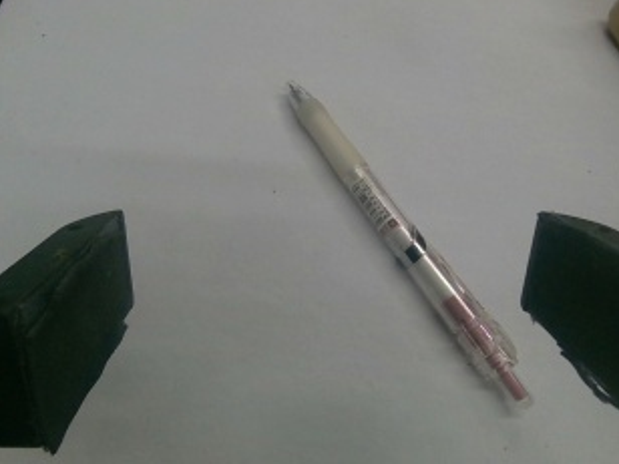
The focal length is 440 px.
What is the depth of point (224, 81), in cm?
20.0
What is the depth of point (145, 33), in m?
0.208
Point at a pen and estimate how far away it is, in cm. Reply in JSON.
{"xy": [402, 248], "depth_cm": 15.7}
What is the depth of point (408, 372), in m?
0.139
